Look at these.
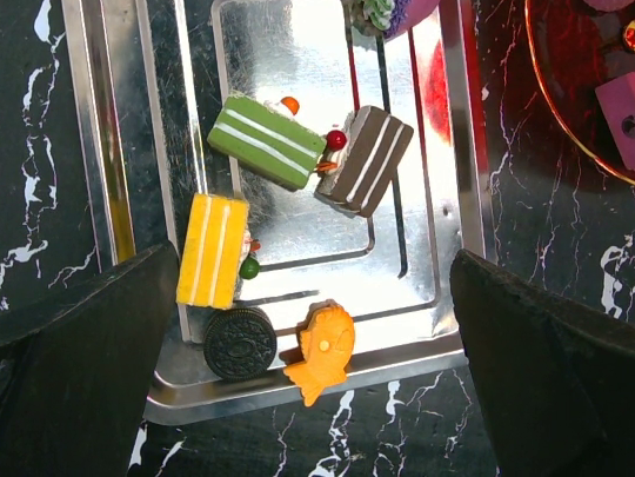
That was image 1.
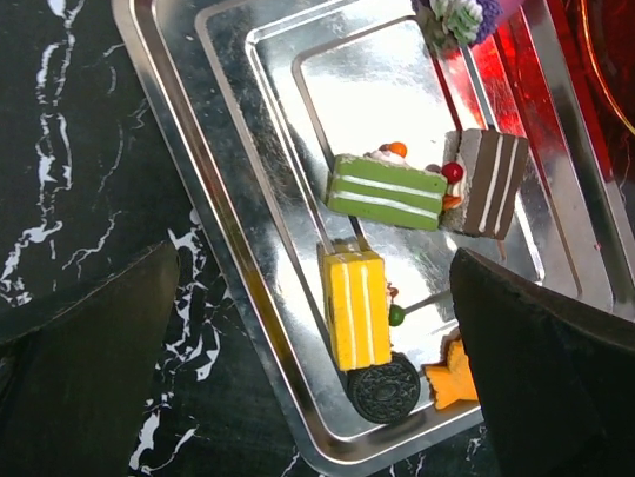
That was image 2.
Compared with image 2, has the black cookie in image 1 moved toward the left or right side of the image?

left

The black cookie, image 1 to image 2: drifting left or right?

right

